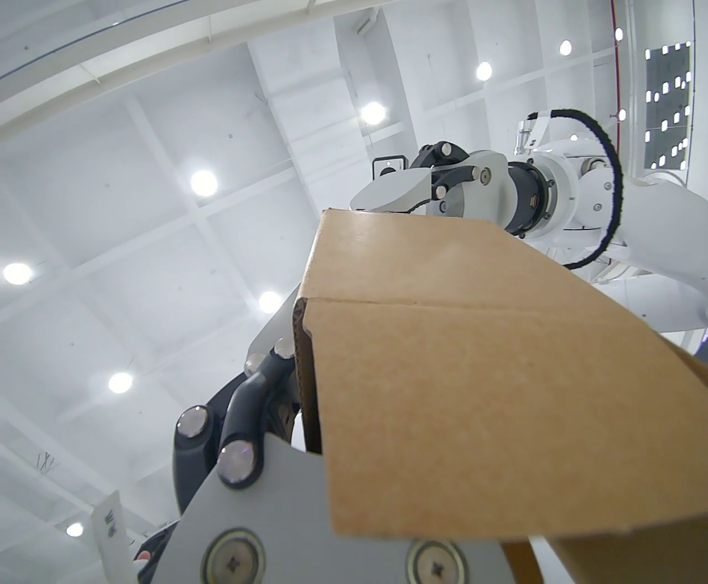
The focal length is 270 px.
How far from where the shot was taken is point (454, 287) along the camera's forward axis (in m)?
0.077

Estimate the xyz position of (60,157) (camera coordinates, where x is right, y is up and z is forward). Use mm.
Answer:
(-3344, 1543, 2901)

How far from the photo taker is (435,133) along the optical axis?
3.941 m

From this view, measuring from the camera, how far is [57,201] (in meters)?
3.033

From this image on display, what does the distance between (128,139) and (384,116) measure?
3.444 meters

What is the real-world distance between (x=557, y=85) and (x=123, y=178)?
6.945 m

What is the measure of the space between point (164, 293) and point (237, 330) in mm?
1172

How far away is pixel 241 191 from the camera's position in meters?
3.657

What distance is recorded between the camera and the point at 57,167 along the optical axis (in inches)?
114.99

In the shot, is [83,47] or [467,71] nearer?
[83,47]

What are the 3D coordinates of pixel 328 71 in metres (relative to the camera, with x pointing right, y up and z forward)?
(-0.191, 2.879, 3.411)

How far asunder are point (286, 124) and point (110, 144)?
83.29 inches

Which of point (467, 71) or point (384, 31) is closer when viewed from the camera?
point (384, 31)

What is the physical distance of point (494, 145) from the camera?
423.0 cm

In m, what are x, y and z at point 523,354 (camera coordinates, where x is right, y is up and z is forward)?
(0.043, -0.016, 0.060)

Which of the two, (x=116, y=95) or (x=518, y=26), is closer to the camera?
(x=116, y=95)

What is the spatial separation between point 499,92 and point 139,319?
258.54 inches

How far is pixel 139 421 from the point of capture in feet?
14.204

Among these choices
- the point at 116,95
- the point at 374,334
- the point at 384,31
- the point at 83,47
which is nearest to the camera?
the point at 374,334

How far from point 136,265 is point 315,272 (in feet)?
14.588

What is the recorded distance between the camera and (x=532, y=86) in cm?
411.7

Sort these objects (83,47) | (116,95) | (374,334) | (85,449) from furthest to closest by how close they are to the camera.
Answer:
(85,449)
(116,95)
(83,47)
(374,334)

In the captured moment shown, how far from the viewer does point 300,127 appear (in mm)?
3513
